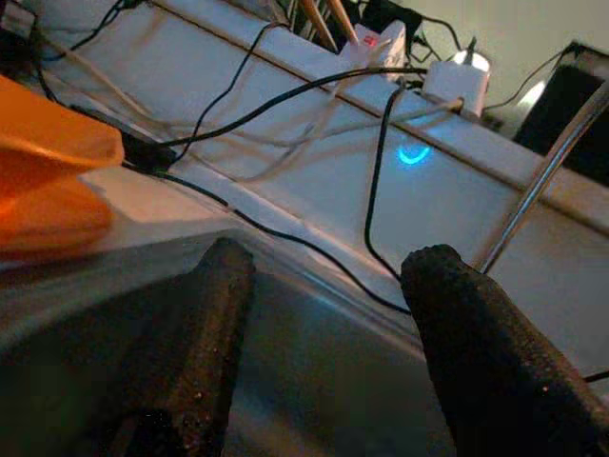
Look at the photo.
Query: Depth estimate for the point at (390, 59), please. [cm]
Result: 45.7
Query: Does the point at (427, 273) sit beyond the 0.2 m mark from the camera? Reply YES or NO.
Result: NO
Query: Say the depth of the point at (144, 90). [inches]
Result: 20.5
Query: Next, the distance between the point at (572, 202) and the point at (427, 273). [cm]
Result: 40.5
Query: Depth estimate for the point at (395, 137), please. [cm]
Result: 45.4
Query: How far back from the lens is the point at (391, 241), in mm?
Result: 459
